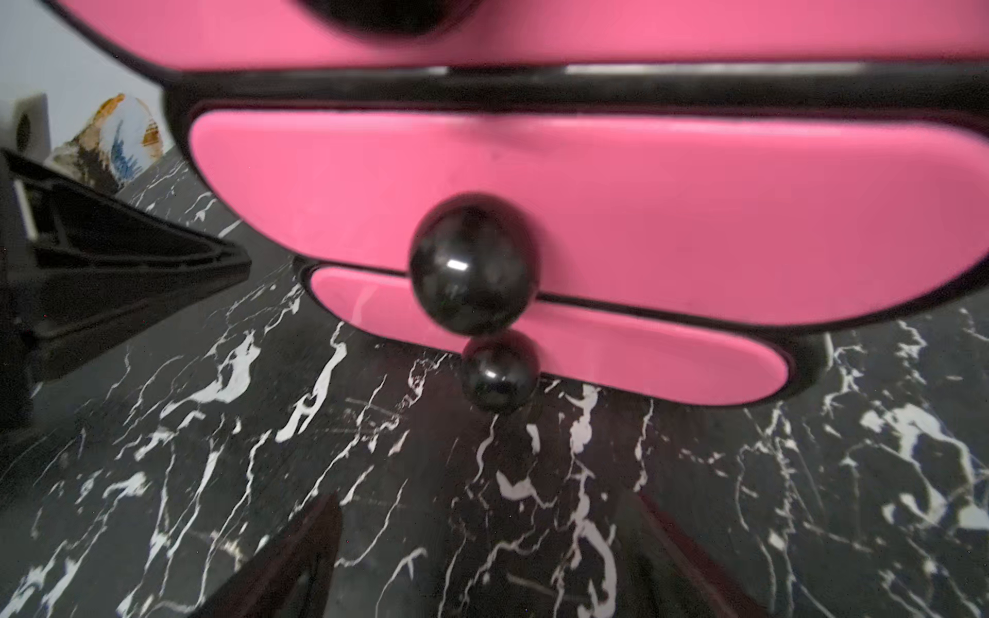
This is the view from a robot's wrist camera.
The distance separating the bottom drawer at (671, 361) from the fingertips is 73 mm.
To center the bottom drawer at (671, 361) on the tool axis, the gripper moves 61 mm to the right and 25 mm up.
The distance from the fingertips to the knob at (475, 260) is 65 mm.
